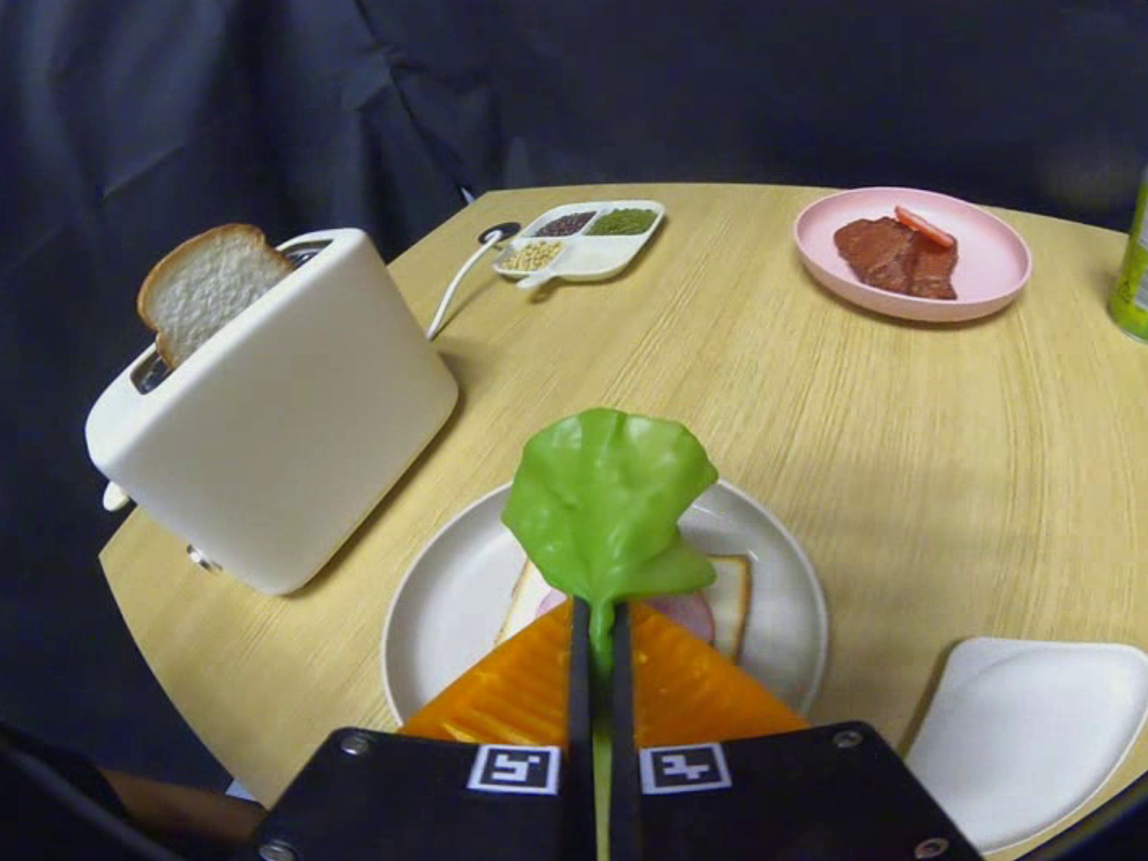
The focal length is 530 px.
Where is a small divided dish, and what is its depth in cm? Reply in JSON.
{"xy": [582, 241], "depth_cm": 50.6}
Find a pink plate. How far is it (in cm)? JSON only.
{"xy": [988, 262], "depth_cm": 34.5}
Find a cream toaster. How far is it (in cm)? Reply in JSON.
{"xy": [281, 408], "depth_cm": 24.1}
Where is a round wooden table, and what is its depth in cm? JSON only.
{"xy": [1012, 463], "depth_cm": 22.9}
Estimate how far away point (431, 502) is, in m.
0.315
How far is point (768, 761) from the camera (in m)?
0.060
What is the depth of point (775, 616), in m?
0.194
